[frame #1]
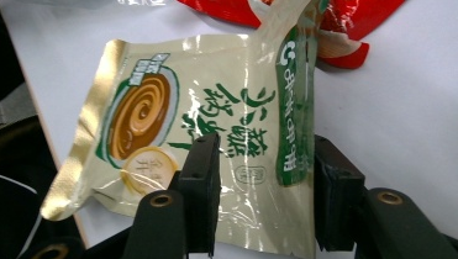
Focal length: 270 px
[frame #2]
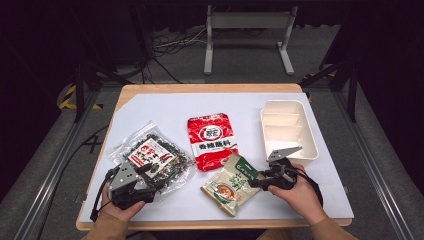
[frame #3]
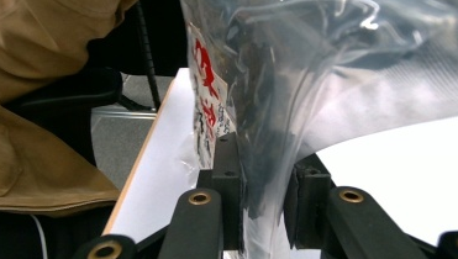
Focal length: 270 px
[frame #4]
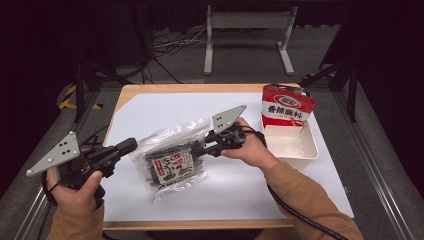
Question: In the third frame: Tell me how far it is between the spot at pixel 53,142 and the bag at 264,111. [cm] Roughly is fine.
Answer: 43 centimetres.

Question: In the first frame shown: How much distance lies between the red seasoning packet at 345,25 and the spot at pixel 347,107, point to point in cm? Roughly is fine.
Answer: 4 centimetres.

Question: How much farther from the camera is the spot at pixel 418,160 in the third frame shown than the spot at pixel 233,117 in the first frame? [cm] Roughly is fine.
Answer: 14 centimetres.

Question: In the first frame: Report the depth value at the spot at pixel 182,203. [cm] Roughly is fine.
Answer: 7 centimetres.

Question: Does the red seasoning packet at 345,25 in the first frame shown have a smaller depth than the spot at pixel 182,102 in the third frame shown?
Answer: Yes.

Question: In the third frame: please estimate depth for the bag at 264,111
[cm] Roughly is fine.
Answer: 8 centimetres.

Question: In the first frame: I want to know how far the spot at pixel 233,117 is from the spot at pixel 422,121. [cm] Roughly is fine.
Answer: 9 centimetres.

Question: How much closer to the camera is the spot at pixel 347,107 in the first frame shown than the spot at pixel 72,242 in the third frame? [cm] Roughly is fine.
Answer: 17 centimetres.

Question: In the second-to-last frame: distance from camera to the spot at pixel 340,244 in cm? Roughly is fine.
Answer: 7 centimetres.

